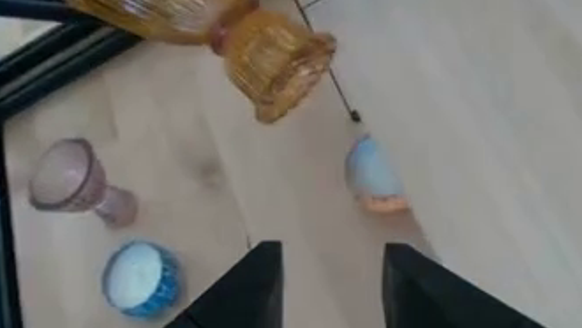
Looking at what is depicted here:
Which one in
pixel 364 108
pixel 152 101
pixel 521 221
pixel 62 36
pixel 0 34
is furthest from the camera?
pixel 0 34

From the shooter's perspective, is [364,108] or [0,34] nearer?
[364,108]

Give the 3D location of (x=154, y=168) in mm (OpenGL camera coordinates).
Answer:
(-132, -4, -552)

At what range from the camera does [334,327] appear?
0.429 m

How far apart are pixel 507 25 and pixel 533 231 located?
122 millimetres

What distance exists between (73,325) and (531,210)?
0.407m

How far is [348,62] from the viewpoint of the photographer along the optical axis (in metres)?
0.347

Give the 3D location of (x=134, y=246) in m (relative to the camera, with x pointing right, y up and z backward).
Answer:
(-0.131, -0.069, -0.480)

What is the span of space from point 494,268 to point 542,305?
0.026 m

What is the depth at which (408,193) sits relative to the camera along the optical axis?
0.984 feet

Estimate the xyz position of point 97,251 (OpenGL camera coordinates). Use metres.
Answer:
(-0.181, -0.082, -0.533)

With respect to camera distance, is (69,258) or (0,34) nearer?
(69,258)

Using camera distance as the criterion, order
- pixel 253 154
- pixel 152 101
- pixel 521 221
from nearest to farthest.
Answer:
pixel 521 221 → pixel 253 154 → pixel 152 101

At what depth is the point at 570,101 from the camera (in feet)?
0.960

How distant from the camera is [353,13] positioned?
0.362 metres

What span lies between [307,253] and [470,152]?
19.7cm

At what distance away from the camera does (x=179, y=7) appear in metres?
0.200

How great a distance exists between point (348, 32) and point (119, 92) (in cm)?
33.7

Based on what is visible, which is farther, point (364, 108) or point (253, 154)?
point (253, 154)

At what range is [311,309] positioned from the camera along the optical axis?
44.1 centimetres

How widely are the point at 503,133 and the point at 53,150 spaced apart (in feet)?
1.176

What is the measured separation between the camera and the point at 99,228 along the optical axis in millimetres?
543

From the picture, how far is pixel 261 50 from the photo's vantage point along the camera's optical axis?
0.632ft
